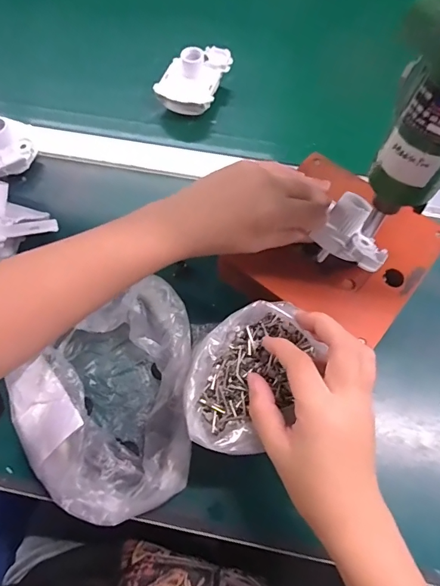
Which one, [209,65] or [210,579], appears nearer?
[210,579]

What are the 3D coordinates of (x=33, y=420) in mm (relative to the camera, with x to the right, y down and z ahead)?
(-157, 107, 349)

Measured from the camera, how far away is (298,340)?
314mm

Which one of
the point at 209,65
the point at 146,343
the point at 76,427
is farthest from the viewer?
the point at 209,65

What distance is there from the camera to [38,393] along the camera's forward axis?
0.354m

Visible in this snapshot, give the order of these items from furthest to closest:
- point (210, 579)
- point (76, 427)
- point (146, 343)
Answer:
point (146, 343)
point (76, 427)
point (210, 579)

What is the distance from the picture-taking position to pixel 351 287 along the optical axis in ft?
1.143

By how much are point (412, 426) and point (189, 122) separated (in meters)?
0.425

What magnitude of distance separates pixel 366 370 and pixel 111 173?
0.375m

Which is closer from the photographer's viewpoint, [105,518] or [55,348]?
[105,518]

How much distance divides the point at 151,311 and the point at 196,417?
4.51 inches

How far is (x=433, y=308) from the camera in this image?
1.348 feet

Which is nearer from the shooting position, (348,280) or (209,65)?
(348,280)

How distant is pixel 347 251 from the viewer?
323mm

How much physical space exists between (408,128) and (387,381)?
0.793 ft

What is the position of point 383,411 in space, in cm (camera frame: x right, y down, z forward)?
(14.6, 10.7, 37.2)

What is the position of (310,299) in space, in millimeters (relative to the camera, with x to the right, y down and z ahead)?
(76, 6, 349)

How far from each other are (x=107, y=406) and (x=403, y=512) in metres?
0.267

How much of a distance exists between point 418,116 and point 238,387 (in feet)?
0.665

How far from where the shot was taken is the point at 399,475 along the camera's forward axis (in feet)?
1.157

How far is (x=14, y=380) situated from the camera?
36.6 cm

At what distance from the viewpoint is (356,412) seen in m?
0.253

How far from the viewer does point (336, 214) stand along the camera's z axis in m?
0.348
